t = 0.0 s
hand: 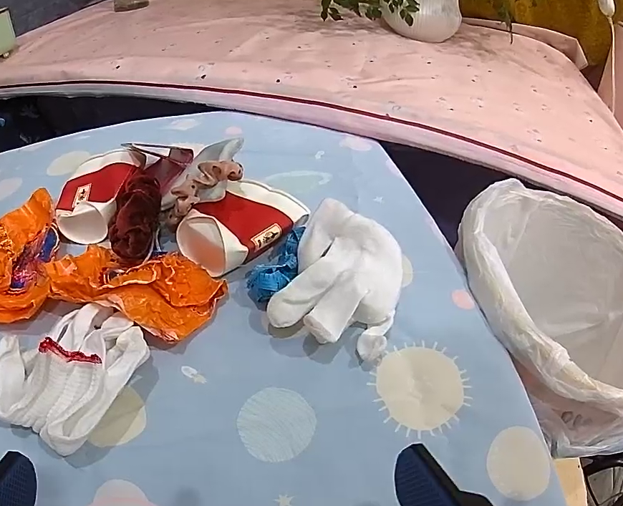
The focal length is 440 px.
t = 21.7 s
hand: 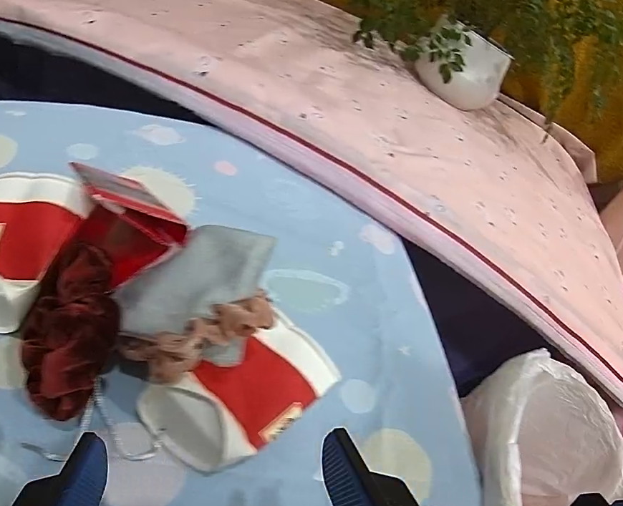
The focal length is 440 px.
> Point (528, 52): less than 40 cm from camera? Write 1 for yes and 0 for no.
0
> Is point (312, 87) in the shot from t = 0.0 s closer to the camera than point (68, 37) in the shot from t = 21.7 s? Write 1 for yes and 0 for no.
0
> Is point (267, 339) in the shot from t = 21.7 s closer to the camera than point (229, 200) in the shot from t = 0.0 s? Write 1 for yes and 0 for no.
1
